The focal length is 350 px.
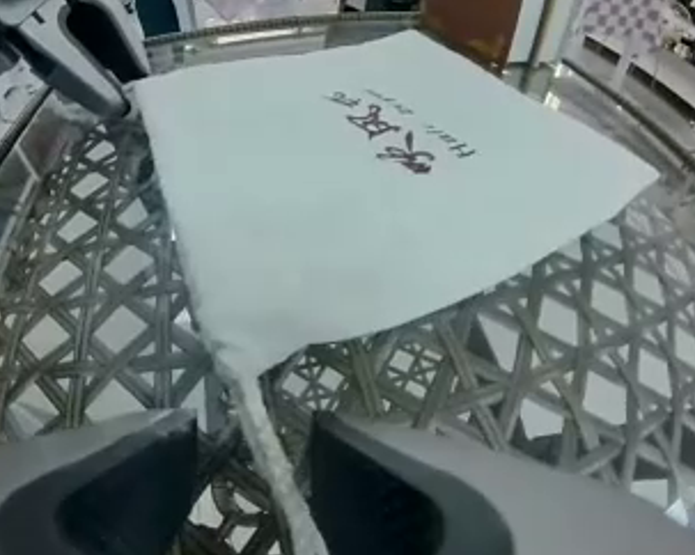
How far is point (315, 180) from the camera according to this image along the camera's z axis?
0.15m

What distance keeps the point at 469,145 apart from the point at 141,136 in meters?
0.23

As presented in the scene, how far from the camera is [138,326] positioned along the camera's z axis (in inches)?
5.62

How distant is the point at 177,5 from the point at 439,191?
1.72m

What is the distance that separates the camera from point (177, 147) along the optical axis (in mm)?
156

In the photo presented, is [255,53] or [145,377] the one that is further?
[255,53]

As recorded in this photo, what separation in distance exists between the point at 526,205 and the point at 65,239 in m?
0.26

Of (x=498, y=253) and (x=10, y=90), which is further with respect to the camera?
(x=10, y=90)

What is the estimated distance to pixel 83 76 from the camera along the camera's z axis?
0.17 meters

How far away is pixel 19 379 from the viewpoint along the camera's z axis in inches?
4.57

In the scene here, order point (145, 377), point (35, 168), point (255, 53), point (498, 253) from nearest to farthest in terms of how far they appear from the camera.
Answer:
point (145, 377) → point (498, 253) → point (35, 168) → point (255, 53)

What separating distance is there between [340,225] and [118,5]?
0.860 ft

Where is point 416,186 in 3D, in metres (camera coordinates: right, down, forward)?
(0.033, -0.042, 0.162)

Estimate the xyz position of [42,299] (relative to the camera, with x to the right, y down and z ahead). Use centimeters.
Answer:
(-16.0, 1.6, 13.9)

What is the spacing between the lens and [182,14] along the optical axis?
119.4 centimetres

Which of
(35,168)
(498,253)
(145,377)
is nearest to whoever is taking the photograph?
(145,377)

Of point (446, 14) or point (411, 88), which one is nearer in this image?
point (411, 88)

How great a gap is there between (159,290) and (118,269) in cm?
3.0

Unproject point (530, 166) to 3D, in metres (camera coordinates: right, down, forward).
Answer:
(0.101, -0.057, 0.179)

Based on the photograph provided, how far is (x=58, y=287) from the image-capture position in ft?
0.48

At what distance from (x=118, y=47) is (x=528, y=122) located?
12.16 inches

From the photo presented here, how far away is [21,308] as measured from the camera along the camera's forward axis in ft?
0.44

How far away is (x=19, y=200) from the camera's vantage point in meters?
0.17
